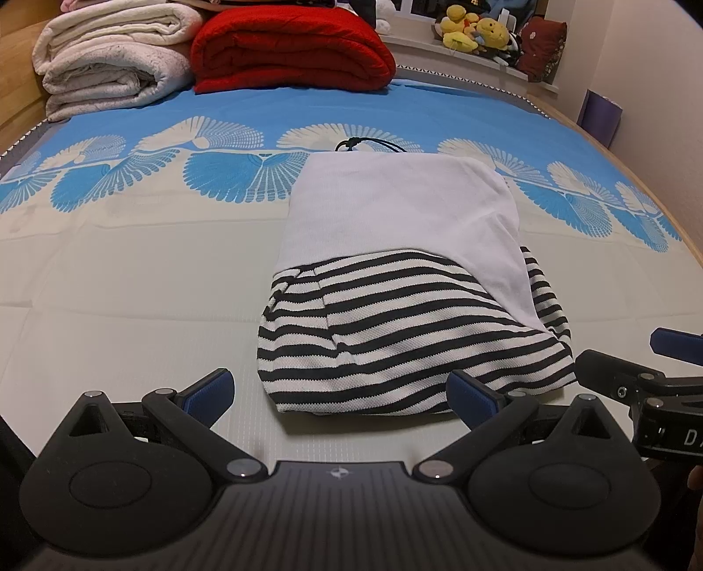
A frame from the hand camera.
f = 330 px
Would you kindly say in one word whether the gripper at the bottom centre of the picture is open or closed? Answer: Open
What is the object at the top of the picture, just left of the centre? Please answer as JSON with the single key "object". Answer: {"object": "folded red blanket"}
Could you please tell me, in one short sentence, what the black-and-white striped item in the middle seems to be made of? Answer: It seems to be made of soft fabric.
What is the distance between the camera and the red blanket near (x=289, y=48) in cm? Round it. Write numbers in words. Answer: sixty-six centimetres
